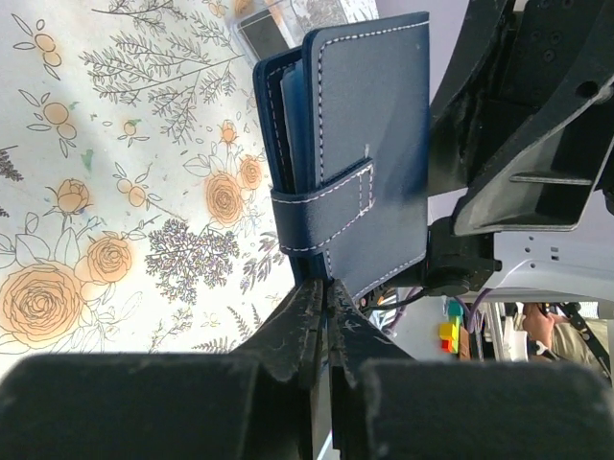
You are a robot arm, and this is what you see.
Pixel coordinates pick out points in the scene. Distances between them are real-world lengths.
distance from the spot at pixel (292, 337) to the spot at pixel (111, 152):
20.6 cm
camera range to the spot at pixel (292, 337):
8.9 cm
depth of the spot at pixel (111, 152):
24.8 cm
the spot at pixel (197, 69) or the spot at pixel (582, 130) nearer camera:
The spot at pixel (582, 130)
the spot at pixel (132, 293) depth:
25.1 cm
deeper object, the spot at pixel (589, 73) vs the spot at pixel (554, 71):
The spot at pixel (554, 71)
est. distance the spot at pixel (582, 130) to the spot at pixel (554, 71):
3.2 cm
